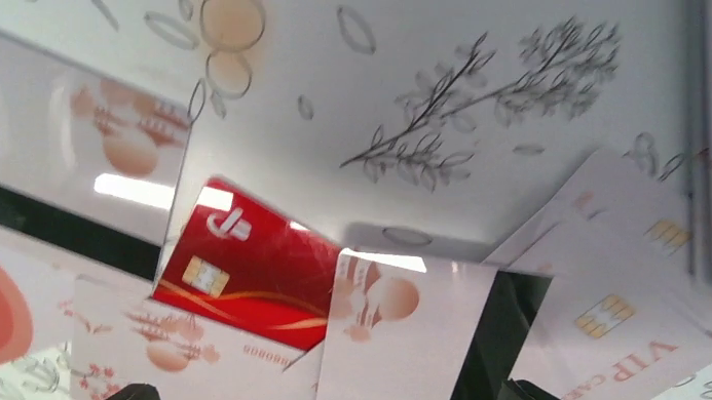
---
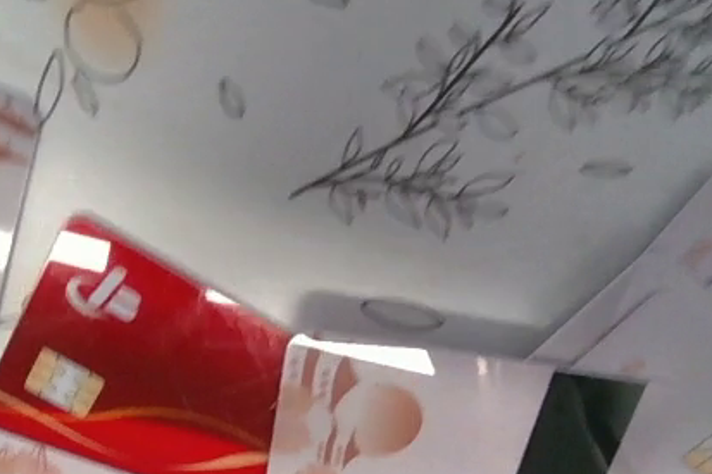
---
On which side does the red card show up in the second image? left
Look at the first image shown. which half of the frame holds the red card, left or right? left
